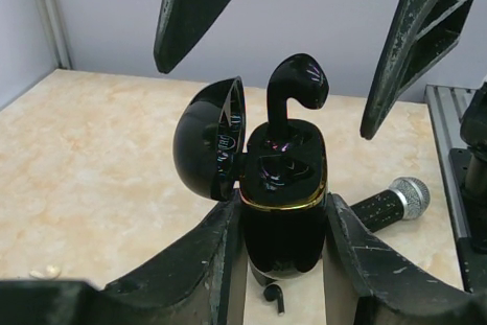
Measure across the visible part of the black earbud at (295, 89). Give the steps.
True size ≈ 2.2 cm
Opposite edges: (267, 117), (320, 67)
Apparent size = sqrt((320 - 267)^2 + (117 - 67)^2) = 73 px
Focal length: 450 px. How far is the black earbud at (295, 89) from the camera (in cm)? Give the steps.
Distance from the camera = focal length * true size / apparent size = 450 * 2.2 / 73 = 13.6 cm
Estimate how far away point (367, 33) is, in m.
0.812
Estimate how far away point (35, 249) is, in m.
0.500
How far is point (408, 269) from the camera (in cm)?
8.6
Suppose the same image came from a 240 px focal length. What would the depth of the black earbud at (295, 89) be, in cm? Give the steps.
Distance from the camera = focal length * true size / apparent size = 240 * 2.2 / 73 = 7.2 cm
